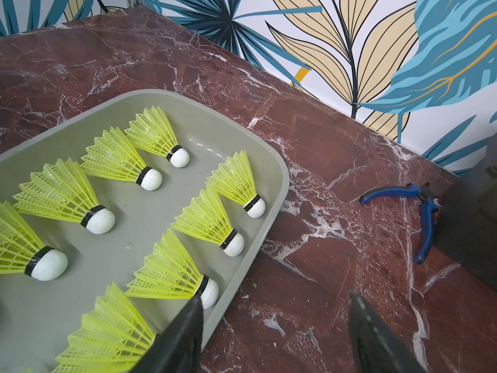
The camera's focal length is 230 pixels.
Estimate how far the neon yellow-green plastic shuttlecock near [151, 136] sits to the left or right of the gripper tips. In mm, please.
Left 166 millimeters.
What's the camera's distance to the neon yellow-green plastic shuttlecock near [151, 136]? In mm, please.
Approx. 306 millimeters.
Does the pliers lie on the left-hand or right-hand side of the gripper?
Right.
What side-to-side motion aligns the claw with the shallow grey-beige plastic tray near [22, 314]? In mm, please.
Left 231 millimeters.
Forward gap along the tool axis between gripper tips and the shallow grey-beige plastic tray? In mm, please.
Approx. 70 millimeters.
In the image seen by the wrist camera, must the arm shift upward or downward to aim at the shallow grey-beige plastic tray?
Down.
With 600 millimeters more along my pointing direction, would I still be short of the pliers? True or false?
False.
